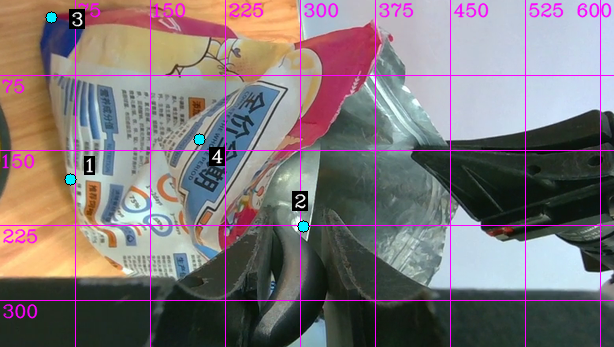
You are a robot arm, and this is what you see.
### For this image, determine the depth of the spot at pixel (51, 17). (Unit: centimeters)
Approx. 29.5 centimeters

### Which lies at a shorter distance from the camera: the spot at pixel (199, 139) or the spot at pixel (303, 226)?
The spot at pixel (303, 226)

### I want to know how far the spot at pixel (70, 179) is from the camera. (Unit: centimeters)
Approx. 26.4 centimeters

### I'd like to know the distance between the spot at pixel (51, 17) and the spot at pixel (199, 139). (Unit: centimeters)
Approx. 22.4 centimeters

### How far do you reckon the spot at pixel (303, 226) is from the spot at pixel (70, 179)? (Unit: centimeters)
Approx. 21.0 centimeters

